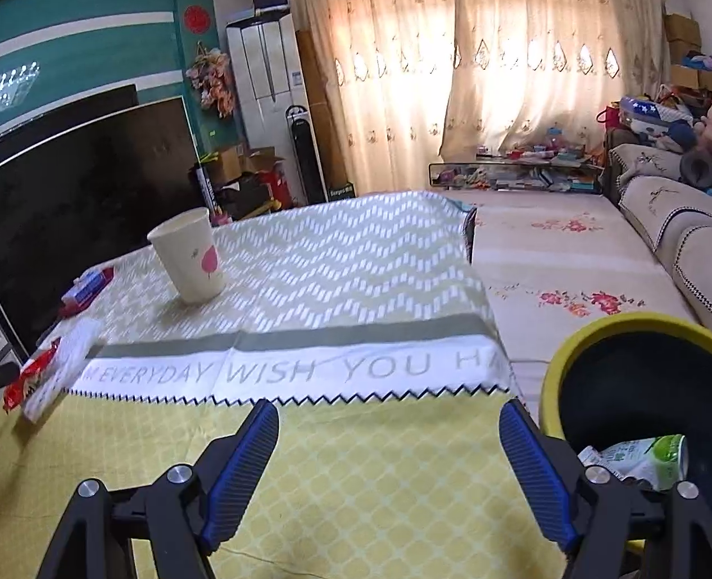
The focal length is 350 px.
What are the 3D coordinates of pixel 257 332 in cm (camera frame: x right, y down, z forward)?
(-8.0, 3.3, 27.0)

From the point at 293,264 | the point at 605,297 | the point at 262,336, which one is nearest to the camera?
the point at 262,336

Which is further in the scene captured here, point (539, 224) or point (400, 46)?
point (400, 46)

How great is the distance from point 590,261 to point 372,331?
1376 mm

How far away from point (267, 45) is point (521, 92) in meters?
1.92

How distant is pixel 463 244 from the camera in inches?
13.03

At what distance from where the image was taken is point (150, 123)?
5.065 ft

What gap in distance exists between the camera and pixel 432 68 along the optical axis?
7.318 feet

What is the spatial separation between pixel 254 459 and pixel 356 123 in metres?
2.94

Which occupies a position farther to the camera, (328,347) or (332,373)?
(328,347)

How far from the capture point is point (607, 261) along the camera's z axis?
1183 millimetres

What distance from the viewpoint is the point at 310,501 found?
141mm

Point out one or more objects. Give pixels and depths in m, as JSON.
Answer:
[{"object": "yellow-rimmed bin", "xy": [666, 325], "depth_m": 0.226}]

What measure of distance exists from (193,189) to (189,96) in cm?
74.4

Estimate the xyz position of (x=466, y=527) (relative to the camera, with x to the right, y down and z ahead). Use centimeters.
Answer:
(4.5, 10.0, 11.5)

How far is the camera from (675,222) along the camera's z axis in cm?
91.7

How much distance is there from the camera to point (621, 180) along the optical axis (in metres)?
1.43

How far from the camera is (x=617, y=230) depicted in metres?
1.41
